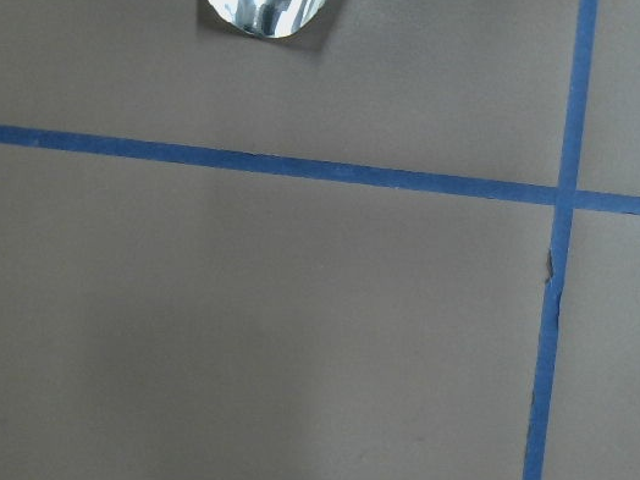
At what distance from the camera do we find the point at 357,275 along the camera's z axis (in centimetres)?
30.7

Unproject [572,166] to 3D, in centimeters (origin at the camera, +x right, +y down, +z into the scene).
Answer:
(13.7, -4.0, 30.3)

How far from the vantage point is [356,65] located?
30.8 cm

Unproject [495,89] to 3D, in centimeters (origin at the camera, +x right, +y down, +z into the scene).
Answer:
(9.5, -8.2, 30.5)

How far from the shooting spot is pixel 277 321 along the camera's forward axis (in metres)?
0.309

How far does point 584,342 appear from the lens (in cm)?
30.2

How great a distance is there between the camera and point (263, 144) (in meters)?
0.310

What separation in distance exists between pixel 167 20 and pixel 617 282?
0.931ft

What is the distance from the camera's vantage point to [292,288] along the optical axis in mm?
309

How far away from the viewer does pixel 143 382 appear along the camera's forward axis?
311 mm

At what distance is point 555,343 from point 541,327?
0.037ft

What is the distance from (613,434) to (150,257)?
27.0cm

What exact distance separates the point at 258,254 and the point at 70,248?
103mm

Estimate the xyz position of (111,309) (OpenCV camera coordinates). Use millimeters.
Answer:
(-113, 38, 313)

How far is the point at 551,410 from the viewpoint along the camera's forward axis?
0.302 meters

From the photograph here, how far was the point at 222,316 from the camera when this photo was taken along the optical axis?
310mm

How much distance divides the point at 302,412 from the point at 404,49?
20.6 centimetres
